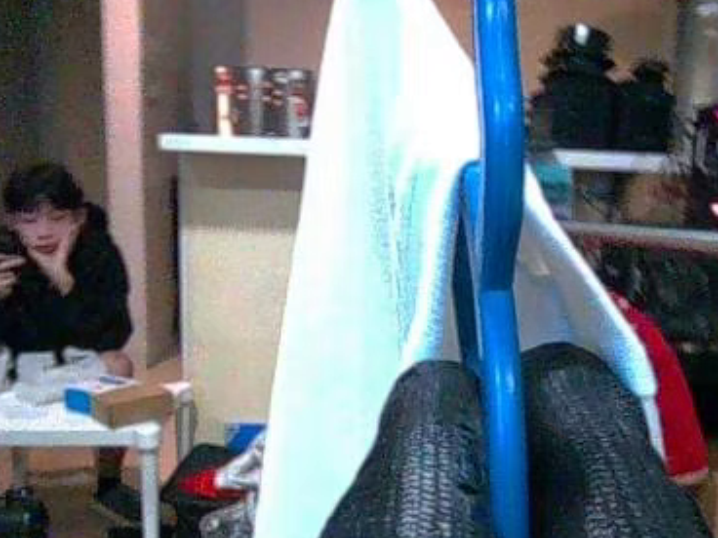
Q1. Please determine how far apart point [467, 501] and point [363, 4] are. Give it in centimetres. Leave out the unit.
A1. 15.9

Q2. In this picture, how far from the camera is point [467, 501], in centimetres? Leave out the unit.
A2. 6.5

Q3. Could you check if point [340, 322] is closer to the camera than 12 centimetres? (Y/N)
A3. N.

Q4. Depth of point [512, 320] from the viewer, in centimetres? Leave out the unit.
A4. 8.1

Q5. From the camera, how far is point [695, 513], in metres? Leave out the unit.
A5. 0.064

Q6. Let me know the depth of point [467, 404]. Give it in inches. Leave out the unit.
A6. 3.1

